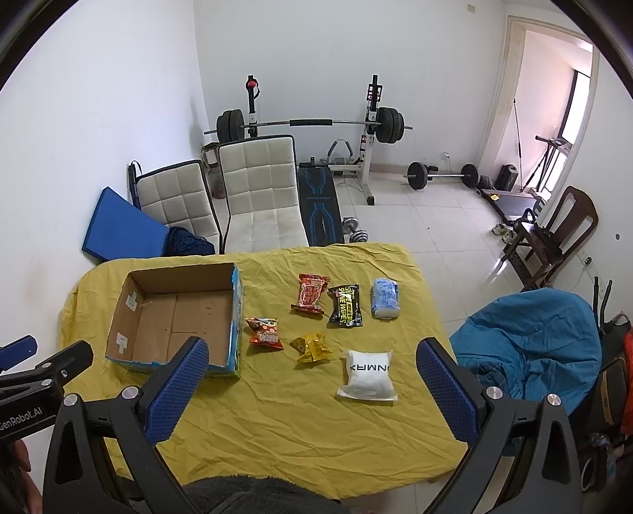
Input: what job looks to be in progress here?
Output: Looks like packing the small packets into the open box.
Input: Please tell me the depth of the yellow-covered table at [298, 417] as seen from the camera. Give it in inches. A rough figure will do. Say it as you would aloud.
Output: seventeen inches
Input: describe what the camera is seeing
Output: A table with a yellow cloth holds an open cardboard box and several small packets, with gripper arms in the foreground and chairs, weights and a blue bean bag in the room behind.
Input: Which object, the black packet at [345, 304] or the white pouch at [369, 375], has more distance to the camera?
Output: the black packet
Input: Quick one: depth of pixel [307, 272], in inches? A rough figure will do. Say it as you would aloud.
Output: twenty-seven inches
Input: Checking: how far is the empty cardboard box at [177, 320] from my camera right now, in inches? A rough figure will do. Say it as you would aloud.
Output: twenty-two inches
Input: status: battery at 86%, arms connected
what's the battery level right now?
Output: Battery is at 86%.
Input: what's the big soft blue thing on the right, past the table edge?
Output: It looks like a bean bag.
